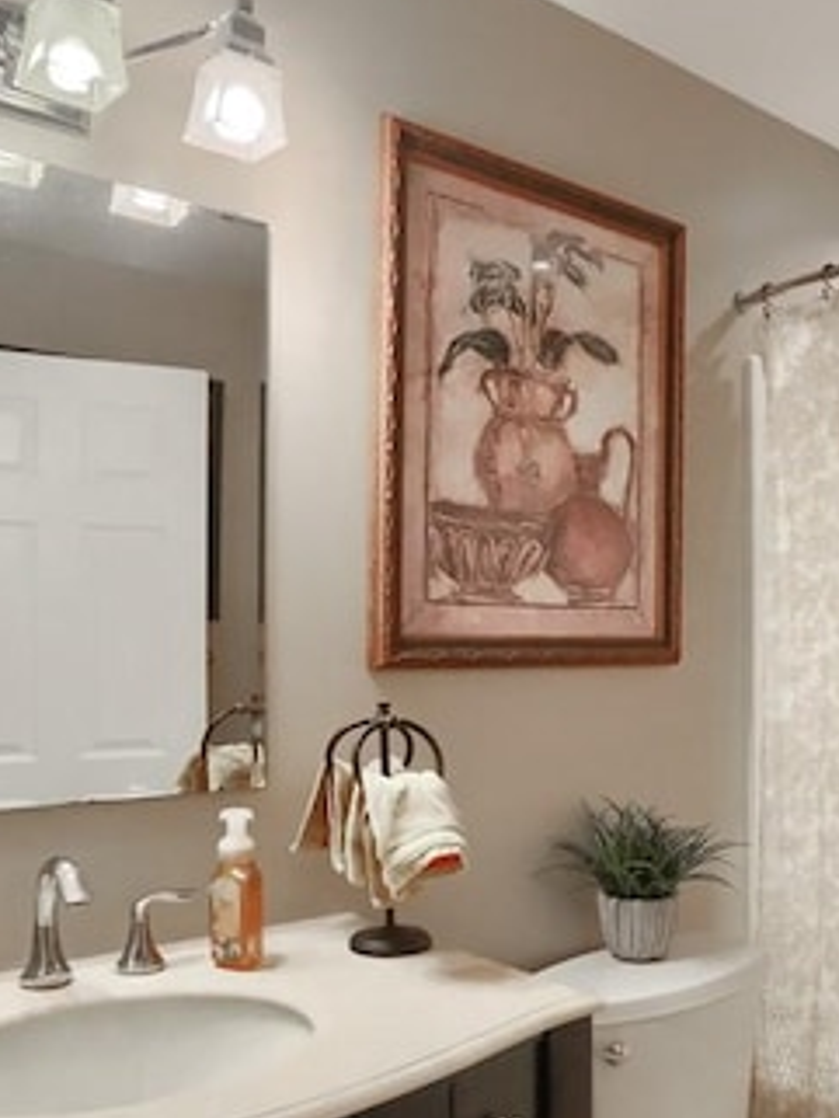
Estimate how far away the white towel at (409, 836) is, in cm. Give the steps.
Endpoints: (404, 769), (404, 901)
Physical size ≈ 16.7 cm
Size in the image = 901 − 769 = 132 px
Focal length ≈ 1060 px
Distance from the camera = focal length × physical size / size in the image = 1060 × 16.7 / 132 = 134.1 cm
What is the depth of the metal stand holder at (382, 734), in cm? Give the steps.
Endpoints: (383, 701), (383, 959)
Physical size ≈ 36.6 cm
Size in the image = 959 − 701 = 258 px
Distance from the camera = focal length × physical size / size in the image = 1060 × 36.6 / 258 = 150.4 cm
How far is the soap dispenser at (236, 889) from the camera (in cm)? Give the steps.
Endpoints: (236, 806), (236, 971)
Physical size ≈ 20.7 cm
Size in the image = 971 − 806 = 165 px
Distance from the camera = focal length × physical size / size in the image = 1060 × 20.7 / 165 = 133.0 cm
